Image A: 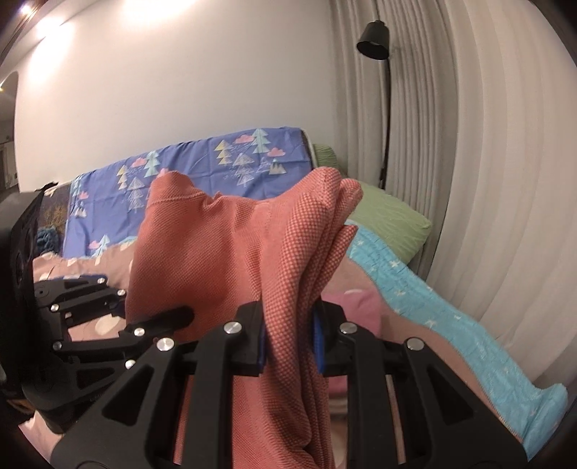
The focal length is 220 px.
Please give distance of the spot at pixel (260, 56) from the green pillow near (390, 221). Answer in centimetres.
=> 121.7
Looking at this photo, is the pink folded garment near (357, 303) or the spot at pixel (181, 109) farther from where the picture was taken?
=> spot at pixel (181, 109)
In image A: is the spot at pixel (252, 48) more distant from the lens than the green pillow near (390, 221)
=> yes
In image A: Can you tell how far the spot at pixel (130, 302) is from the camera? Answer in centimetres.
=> 12.4
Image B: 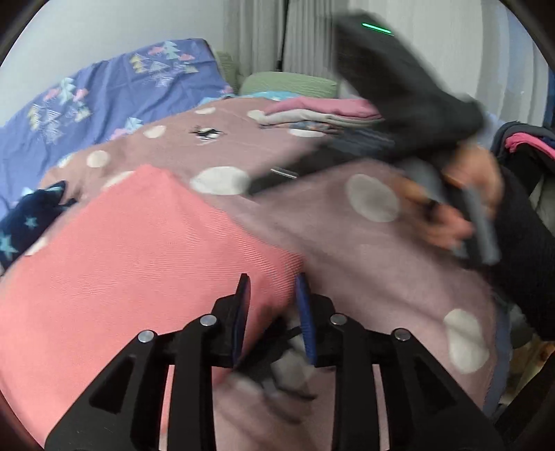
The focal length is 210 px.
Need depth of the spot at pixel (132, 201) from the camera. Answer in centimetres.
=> 21.7
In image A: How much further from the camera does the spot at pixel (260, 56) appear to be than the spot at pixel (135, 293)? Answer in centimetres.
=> 94.2
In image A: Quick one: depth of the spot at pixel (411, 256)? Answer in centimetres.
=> 64.5
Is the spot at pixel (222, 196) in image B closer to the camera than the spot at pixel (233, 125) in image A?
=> yes
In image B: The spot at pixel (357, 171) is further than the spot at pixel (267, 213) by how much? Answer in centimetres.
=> 5.5
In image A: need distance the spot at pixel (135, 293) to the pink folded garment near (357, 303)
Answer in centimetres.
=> 34.6
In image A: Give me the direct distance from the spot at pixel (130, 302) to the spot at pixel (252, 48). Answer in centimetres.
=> 149.1
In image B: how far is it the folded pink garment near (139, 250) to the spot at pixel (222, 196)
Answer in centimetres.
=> 10.8
